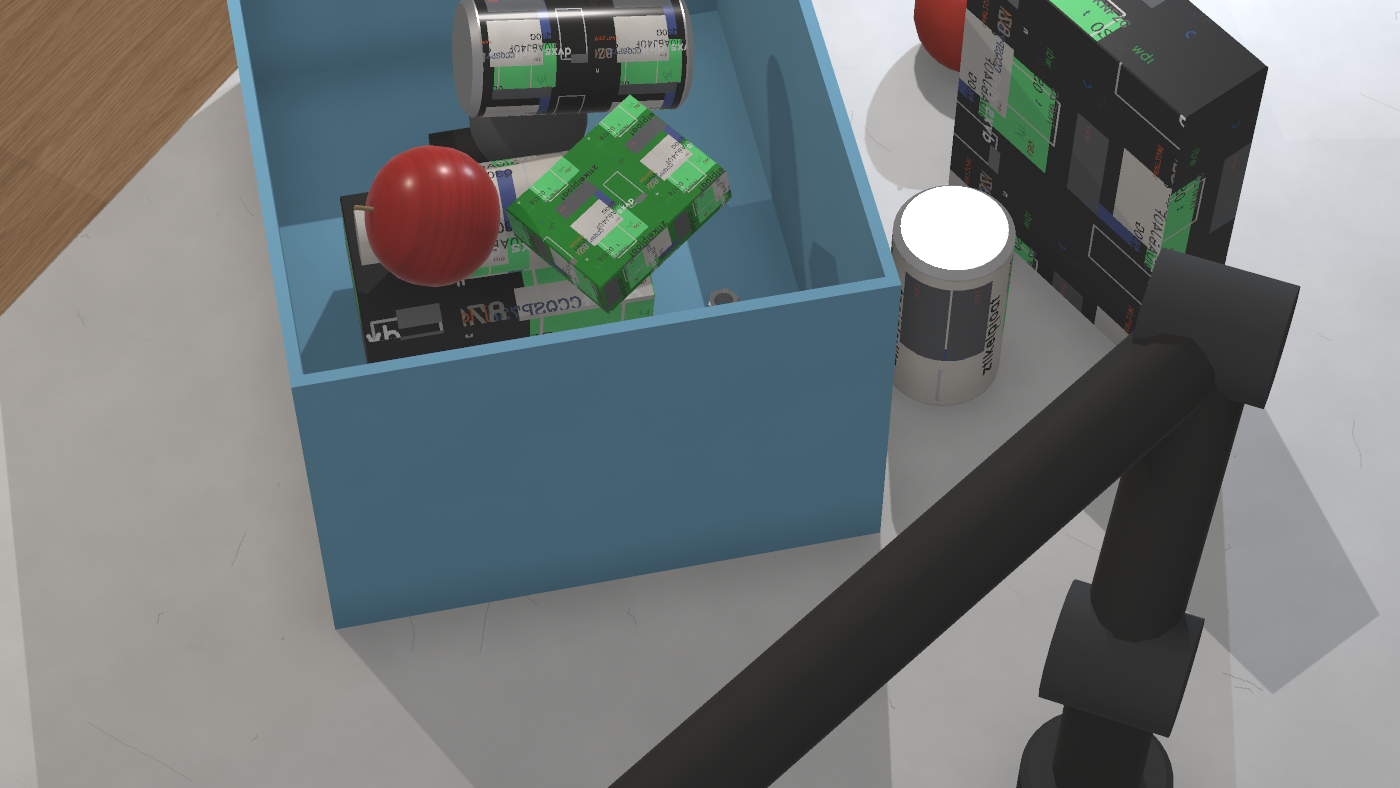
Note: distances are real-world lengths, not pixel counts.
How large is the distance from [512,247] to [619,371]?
0.534 feet

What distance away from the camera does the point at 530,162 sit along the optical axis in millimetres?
1669

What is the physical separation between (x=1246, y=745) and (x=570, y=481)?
0.378 m

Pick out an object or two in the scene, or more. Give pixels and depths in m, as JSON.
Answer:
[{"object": "can", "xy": [570, 55], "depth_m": 1.659}]

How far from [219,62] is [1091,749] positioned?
1.566 metres

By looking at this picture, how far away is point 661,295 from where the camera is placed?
1786 mm

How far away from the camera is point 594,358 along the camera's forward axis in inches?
59.49

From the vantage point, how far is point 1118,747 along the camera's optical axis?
150.1 centimetres

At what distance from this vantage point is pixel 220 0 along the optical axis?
2.904 m

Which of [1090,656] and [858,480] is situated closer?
[1090,656]

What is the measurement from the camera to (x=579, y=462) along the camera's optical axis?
158.0 cm

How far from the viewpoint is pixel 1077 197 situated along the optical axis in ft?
5.631

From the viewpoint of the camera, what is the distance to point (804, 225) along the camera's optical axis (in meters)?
1.730

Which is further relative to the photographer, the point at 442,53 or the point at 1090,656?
the point at 442,53

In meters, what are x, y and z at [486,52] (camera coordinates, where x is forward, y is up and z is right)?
(1.647, 0.181, -0.113)

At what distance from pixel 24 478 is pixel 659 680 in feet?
1.231

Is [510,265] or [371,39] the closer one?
[510,265]

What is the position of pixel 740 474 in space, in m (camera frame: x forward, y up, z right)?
(1.619, -0.042, 0.021)
